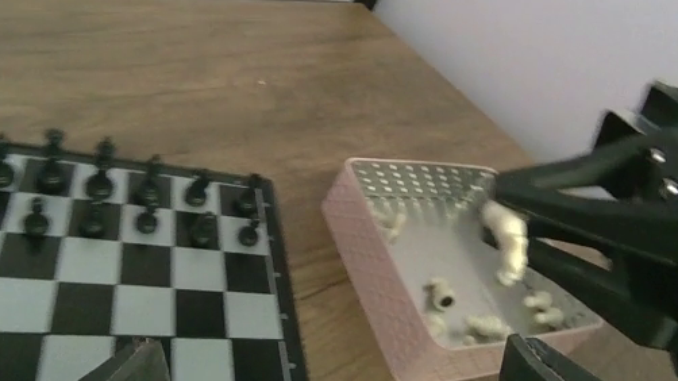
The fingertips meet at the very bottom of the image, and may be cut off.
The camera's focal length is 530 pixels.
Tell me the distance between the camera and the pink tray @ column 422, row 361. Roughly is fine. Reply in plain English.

13 in.

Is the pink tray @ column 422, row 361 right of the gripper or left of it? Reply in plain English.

Right, as far as I can tell.

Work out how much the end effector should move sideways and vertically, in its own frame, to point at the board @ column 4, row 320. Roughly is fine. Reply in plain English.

The gripper should go 7 in to the left and 4 in down.

